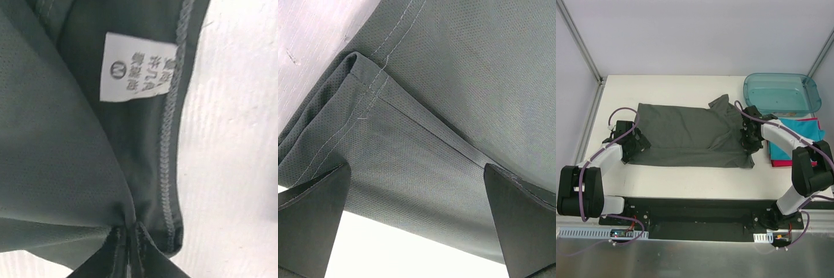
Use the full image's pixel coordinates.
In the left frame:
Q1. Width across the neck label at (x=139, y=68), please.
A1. about 2.9 centimetres

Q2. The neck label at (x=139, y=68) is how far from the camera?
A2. about 12.9 centimetres

